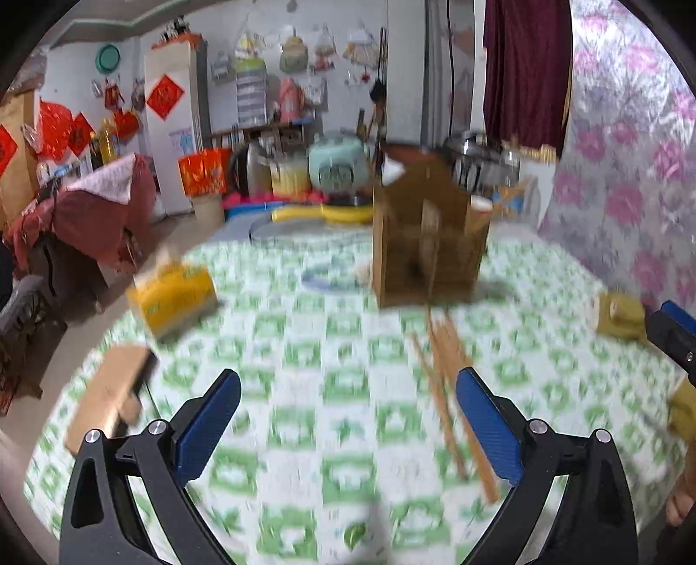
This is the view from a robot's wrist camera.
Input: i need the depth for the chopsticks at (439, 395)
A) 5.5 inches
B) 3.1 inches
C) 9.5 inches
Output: C
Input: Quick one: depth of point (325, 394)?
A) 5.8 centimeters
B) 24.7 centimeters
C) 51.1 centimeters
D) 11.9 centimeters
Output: B
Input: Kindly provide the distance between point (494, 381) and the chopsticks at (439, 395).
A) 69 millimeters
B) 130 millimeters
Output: A
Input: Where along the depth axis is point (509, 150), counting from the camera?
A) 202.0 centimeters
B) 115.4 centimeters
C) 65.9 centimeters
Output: C
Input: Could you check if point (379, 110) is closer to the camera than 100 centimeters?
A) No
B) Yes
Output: A
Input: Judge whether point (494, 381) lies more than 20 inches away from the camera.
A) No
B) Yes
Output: A
